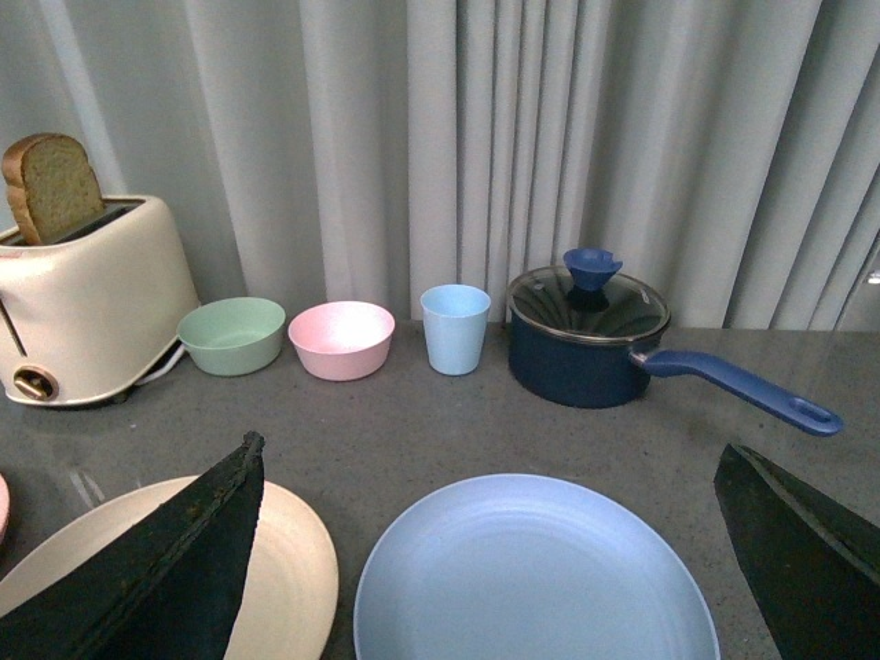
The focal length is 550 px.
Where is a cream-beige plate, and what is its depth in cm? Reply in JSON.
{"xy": [282, 579], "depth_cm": 37.6}
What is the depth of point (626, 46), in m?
0.559
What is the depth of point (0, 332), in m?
0.487
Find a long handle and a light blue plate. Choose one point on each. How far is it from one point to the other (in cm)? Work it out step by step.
Long handle: pixel (743, 392), depth ≈ 44.3 cm
Light blue plate: pixel (536, 579), depth ≈ 38.5 cm
Gap across the image ≈ 21.8 cm
Depth gap = 44.3 - 38.5 = 5.8 cm
Straight-line distance = sqrt(gap across the image^2 + depth gap^2) = sqrt(21.8^2 + 5.8^2) = 22.6 cm
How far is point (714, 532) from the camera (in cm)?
43.1
